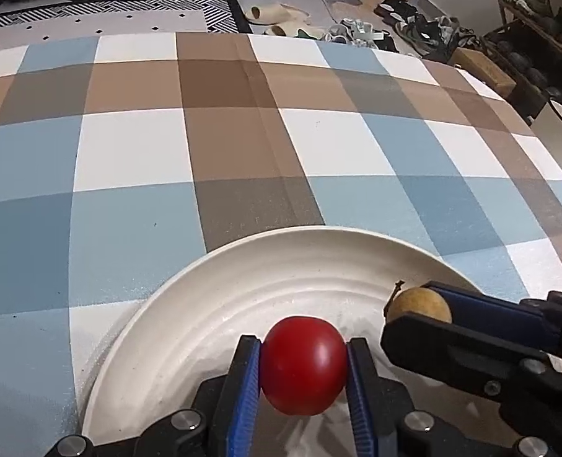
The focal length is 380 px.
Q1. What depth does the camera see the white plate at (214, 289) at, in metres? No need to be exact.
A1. 0.14 m

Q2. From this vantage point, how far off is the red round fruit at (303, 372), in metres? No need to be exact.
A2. 0.10 m

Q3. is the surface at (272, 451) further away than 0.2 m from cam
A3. nope

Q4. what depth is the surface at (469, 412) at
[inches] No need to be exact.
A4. 6 in

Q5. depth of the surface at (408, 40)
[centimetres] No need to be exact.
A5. 158 cm

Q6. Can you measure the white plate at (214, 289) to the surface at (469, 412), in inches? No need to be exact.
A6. 5 in

